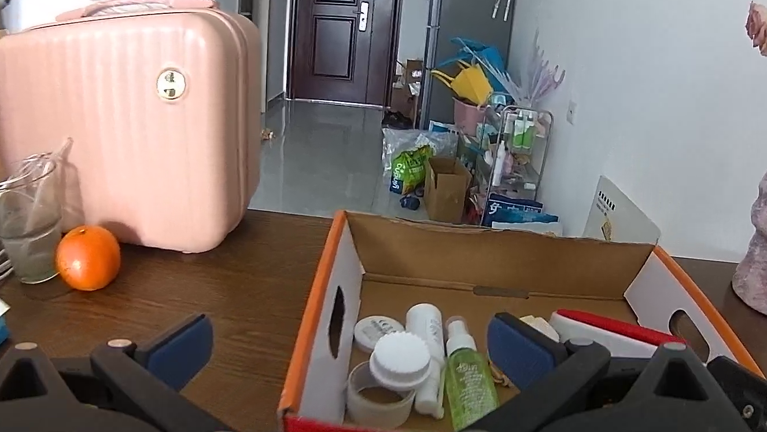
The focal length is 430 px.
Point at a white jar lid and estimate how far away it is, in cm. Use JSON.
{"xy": [399, 361], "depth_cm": 25.9}
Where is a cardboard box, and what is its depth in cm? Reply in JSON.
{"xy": [377, 267], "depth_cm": 40.4}
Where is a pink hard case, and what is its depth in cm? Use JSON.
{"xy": [162, 165], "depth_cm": 36.5}
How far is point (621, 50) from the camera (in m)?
1.19
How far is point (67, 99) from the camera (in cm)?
33.8
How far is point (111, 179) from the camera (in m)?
0.37
